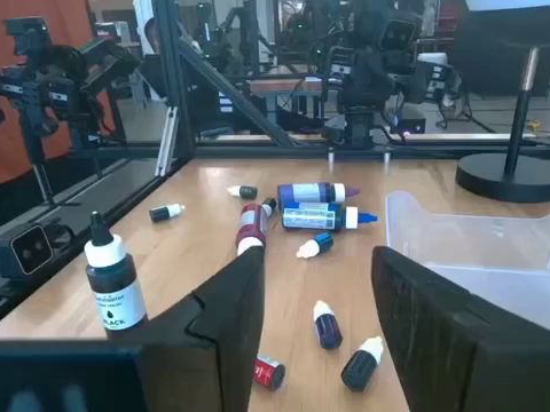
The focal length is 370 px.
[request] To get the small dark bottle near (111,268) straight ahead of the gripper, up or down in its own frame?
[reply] down
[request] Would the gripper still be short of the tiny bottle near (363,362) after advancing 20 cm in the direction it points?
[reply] nope
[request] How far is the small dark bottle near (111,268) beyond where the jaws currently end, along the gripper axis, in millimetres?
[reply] 149
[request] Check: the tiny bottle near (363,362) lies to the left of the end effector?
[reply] nope
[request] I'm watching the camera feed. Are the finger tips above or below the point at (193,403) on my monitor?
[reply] above
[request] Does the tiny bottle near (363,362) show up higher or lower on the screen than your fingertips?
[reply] lower
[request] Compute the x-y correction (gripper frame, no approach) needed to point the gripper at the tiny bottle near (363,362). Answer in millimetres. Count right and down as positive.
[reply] (44, 144)
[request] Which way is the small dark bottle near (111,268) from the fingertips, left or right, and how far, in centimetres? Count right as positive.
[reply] -14.4
